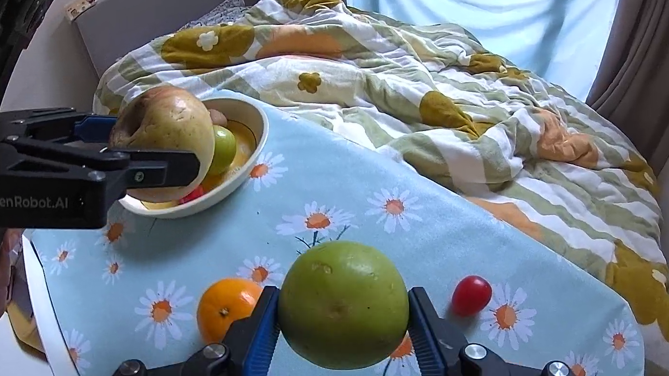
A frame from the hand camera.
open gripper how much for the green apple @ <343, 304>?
about 47 millimeters

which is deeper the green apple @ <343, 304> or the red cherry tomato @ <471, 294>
the red cherry tomato

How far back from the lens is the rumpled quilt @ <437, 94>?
about 639 millimeters

